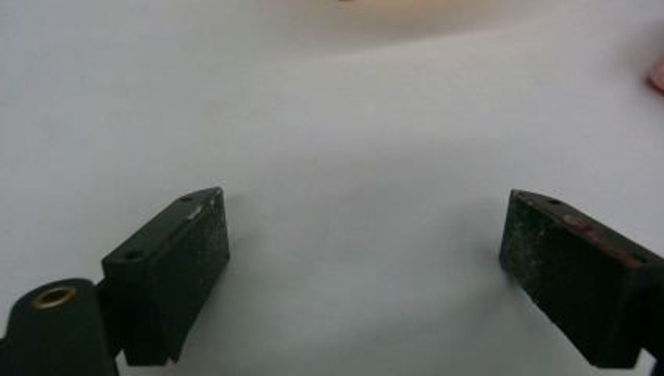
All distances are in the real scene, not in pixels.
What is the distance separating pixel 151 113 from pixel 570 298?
5.07 inches

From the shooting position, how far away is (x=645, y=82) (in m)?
0.134

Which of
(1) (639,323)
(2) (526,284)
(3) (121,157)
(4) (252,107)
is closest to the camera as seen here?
(1) (639,323)

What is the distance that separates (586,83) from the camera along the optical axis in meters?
0.133

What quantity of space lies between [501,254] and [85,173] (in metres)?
0.123

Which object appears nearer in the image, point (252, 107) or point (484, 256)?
point (484, 256)

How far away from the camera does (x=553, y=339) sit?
3.25 inches

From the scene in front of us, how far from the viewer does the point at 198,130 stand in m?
0.122

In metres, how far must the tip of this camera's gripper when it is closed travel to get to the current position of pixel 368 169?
0.015

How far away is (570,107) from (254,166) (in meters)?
0.120

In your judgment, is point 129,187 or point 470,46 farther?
point 470,46

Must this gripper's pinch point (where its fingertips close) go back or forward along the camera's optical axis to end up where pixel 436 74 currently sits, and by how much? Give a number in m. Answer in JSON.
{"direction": "forward", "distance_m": 0.021}

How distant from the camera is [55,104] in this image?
11.8 cm

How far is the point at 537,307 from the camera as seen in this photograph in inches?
3.38

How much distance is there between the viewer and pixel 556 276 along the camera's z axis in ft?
0.241

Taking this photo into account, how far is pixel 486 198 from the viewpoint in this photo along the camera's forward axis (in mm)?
103

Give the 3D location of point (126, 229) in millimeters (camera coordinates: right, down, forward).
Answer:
(-58, 12, 95)

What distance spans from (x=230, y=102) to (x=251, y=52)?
1.01 inches

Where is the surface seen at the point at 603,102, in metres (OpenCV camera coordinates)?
(0.103, -0.033, 0.128)

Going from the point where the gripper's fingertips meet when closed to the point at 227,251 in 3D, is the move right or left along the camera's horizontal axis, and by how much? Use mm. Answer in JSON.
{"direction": "left", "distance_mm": 38}

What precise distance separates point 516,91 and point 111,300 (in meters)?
0.143

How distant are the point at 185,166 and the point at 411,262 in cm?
7.5

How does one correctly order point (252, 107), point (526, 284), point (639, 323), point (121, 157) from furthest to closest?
point (252, 107)
point (121, 157)
point (526, 284)
point (639, 323)

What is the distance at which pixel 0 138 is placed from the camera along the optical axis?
0.359ft

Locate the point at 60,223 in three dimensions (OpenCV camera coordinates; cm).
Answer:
(-7.7, 1.0, 9.6)

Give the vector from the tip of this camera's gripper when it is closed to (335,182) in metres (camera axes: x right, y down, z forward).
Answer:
(-0.008, -0.009, 0.002)

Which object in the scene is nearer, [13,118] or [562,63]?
[13,118]
